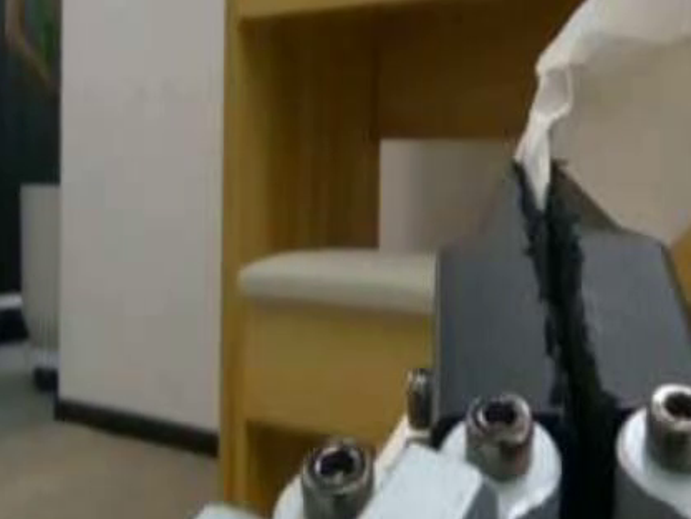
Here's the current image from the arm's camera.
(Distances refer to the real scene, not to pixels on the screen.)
- dist the spot at (85, 446) to the spot at (138, 88): 68 centimeters
- the spot at (91, 435) to the spot at (123, 68) straight line: 72 centimeters
- closer to viewer the spot at (590, 158) vs the spot at (93, 53): the spot at (590, 158)
- measured depth of the spot at (138, 88): 214 centimeters
